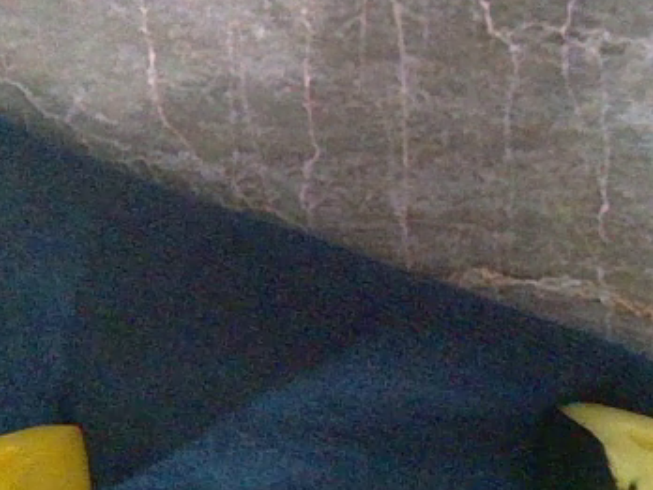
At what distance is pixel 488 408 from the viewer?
9.3 cm

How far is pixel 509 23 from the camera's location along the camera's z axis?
0.250ft

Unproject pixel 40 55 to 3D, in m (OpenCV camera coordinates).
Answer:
(-0.033, -0.022, 0.083)

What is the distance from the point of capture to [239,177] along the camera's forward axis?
86mm

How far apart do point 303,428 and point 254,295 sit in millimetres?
19

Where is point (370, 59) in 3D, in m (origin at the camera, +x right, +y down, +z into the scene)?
(0.005, -0.020, 0.079)

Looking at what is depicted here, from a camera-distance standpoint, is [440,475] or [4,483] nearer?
[4,483]

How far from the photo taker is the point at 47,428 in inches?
3.51

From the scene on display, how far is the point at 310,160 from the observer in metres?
0.085

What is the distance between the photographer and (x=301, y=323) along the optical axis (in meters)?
0.091

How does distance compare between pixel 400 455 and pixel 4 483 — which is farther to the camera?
pixel 400 455

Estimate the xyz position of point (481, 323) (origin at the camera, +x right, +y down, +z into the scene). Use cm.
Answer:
(1.8, 0.9, 9.0)

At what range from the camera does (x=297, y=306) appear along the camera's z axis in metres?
0.090

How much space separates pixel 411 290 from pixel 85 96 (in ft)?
0.147

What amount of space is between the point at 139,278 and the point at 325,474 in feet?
0.114

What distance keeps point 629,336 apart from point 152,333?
58mm

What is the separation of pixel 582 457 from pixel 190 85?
60mm

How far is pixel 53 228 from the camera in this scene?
8.9cm

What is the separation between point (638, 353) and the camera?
0.091m

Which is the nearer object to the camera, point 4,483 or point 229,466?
point 4,483
